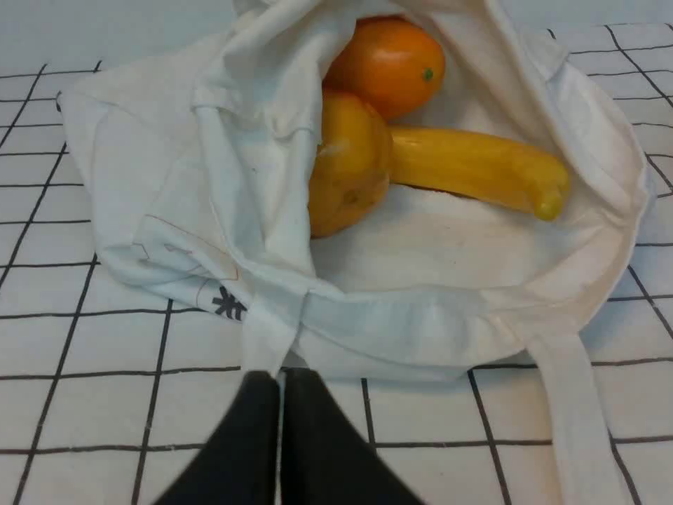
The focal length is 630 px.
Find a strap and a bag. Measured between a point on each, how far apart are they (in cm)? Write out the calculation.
Strap: at (584, 456), depth ≈ 25.0 cm
Bag: at (359, 304), depth ≈ 26.8 cm
Difference across the image ≈ 10.4 cm
Depth difference = 26.8 - 25.0 = 1.8 cm
Distance = √(difference across the image² + depth difference²) = √(10.4² + 1.8²) = 10.6 cm
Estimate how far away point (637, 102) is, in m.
0.458
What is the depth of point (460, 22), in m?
0.313
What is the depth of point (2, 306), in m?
0.332
